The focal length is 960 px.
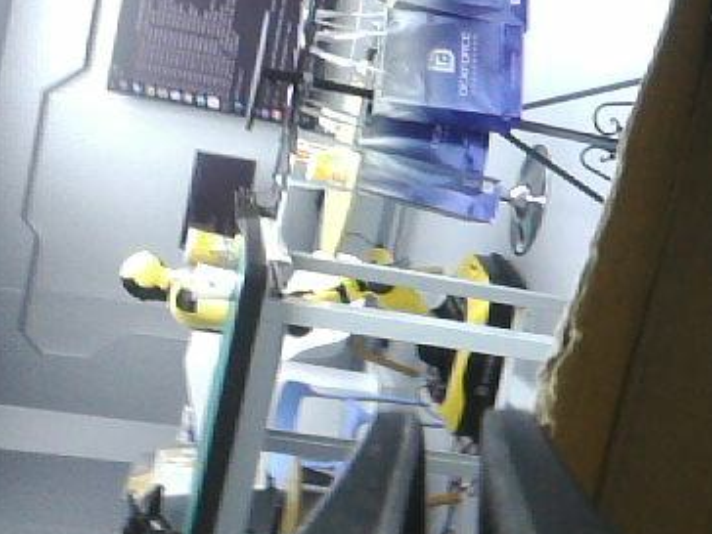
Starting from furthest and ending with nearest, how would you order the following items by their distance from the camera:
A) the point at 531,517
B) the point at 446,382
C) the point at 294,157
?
the point at 446,382 → the point at 294,157 → the point at 531,517

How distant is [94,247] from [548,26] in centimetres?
266.5

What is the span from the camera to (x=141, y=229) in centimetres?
511.1

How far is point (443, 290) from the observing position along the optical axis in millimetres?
3359

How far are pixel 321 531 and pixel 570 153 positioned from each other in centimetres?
304.0

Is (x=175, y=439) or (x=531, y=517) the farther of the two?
(x=175, y=439)

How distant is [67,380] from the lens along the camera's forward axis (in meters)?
5.27

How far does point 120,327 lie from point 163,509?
2717 millimetres

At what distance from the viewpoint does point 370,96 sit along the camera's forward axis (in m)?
2.49

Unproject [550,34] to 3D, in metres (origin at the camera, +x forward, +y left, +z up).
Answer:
(3.663, -0.751, 0.903)

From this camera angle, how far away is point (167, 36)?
16.013 feet

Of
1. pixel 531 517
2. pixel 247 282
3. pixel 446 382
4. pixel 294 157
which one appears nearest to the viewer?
pixel 531 517

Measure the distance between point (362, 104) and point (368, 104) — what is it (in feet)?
0.11

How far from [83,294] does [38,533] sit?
118.2cm

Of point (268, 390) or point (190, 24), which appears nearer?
point (268, 390)

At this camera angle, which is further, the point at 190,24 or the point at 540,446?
the point at 190,24

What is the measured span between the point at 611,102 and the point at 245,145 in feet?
8.42

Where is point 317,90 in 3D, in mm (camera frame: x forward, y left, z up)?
(2525, 99, 460)

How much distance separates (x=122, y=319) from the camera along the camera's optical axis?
5193mm

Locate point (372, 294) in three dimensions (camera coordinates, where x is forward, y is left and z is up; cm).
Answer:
(369.5, -6.4, -10.4)

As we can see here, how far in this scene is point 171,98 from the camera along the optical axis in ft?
16.30

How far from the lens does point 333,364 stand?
491.5cm

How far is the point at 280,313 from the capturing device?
195.3 cm
